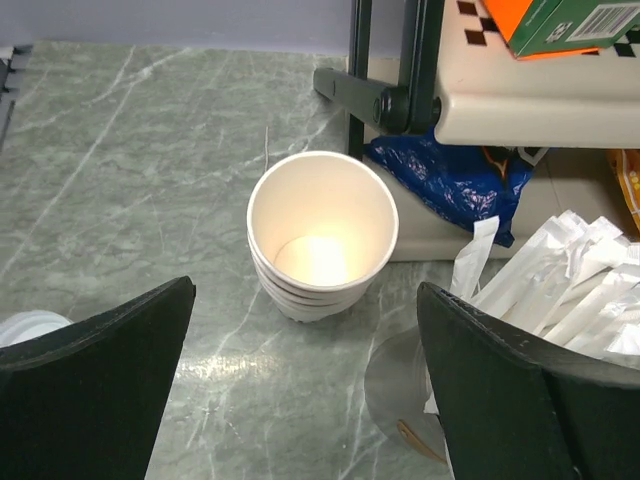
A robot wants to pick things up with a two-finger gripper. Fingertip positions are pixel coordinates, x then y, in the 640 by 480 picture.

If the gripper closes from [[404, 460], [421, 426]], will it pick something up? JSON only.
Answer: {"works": true}

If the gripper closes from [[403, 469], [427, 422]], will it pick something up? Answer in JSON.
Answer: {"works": true}

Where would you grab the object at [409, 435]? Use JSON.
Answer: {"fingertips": [[404, 459], [422, 428]]}

